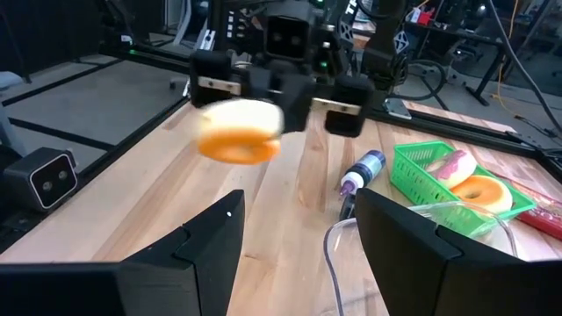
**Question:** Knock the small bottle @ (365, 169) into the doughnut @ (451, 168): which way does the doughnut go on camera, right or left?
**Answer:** right

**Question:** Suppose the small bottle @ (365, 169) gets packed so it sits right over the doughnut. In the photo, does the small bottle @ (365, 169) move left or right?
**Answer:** right

